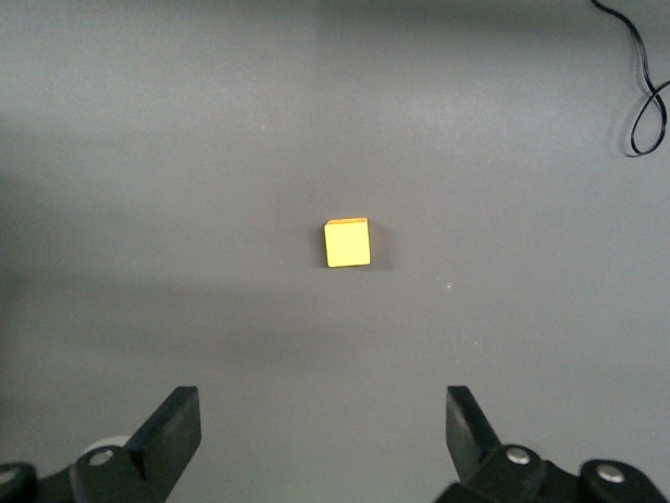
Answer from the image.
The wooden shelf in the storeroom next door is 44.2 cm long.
1. Quick one: the point at (367, 417) or the point at (176, 434), which is farther out from the camera?
the point at (367, 417)
2. Does the camera see the point at (434, 425) from a shorter distance than the block at pixel (348, 242)? Reply YES or NO.
NO
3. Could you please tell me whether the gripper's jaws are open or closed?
They are open.
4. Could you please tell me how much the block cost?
Sorry, the photo can't tell me that.
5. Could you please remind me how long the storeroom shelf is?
The storeroom shelf is 44.2 cm long.
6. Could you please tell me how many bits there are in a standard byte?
Eight bits.
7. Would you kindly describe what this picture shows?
A small yellow block sits on a plain grey surface, with two black gripper fingers at the bottom edge and a looped black cord at the top right.
8. What distance separates the point at (531, 441) from the camera?
approximately 0.583 m
